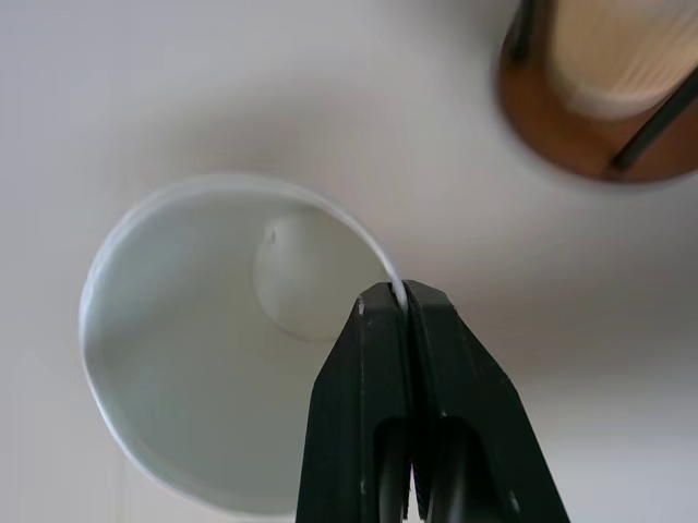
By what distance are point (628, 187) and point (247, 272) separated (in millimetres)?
173

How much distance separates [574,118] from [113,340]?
205 mm

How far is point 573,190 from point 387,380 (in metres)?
0.18

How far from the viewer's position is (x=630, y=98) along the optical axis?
0.18 metres

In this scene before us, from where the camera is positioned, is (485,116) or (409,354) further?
(485,116)

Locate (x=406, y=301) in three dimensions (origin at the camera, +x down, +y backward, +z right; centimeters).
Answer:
(0.7, -8.2, 1.1)

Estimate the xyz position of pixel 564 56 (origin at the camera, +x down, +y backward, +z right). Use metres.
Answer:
(-0.091, -0.186, 0.094)

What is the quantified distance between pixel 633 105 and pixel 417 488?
19.2 cm

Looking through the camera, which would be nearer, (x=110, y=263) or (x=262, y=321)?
(x=110, y=263)

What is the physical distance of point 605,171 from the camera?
0.19 meters

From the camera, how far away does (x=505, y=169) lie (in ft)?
0.68

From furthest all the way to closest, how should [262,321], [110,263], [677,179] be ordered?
[677,179] → [262,321] → [110,263]

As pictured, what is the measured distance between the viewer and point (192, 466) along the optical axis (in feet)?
0.30

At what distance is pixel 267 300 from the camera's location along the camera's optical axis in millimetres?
156

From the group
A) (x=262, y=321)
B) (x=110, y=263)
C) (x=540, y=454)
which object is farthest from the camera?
(x=262, y=321)

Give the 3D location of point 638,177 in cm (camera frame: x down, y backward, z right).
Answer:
(-3.8, -18.8, 12.8)

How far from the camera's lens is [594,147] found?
0.19m

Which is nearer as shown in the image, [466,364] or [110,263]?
[466,364]

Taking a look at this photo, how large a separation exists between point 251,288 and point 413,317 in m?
0.09

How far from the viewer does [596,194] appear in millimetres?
198

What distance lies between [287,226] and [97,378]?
0.249ft

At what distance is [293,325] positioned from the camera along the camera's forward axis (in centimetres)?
15.8

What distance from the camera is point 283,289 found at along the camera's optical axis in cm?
15.6
